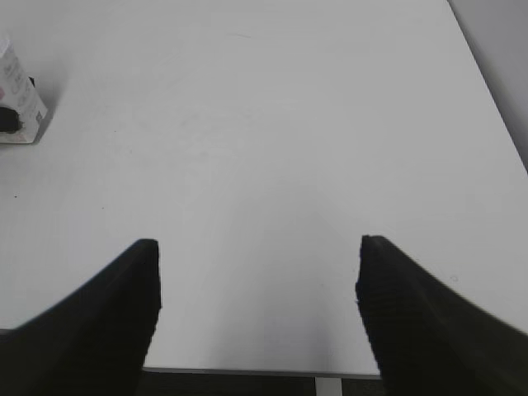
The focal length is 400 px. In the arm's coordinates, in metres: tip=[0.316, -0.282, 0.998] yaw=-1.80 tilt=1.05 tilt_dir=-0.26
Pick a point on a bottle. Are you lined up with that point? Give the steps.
Bottle: pixel (17, 99)
Spot straight below the gripper: (242, 393)
Offset right in the image: about -0.223 m
Offset up in the image: about 0.252 m
Image right, in the arm's axes = (cos(yaw), sin(yaw)) = (cos(-1.80), sin(-1.80)) = (-0.227, -0.974)
Image up, in the arm's axes = (-sin(yaw), cos(yaw)) = (0.974, -0.227)
Move = offset right * image right + offset up * image up = -0.223 * (-0.227, -0.974) + 0.252 * (0.974, -0.227) = (0.296, 0.160) m
New position = tip + move = (0.316, -0.282) + (0.296, 0.160) = (0.612, -0.122) m
Length of the move = sqrt(0.296^2 + 0.160^2) = 0.336 m
Lined up (within 0.02 m)? 0.336 >= 0.02, so no
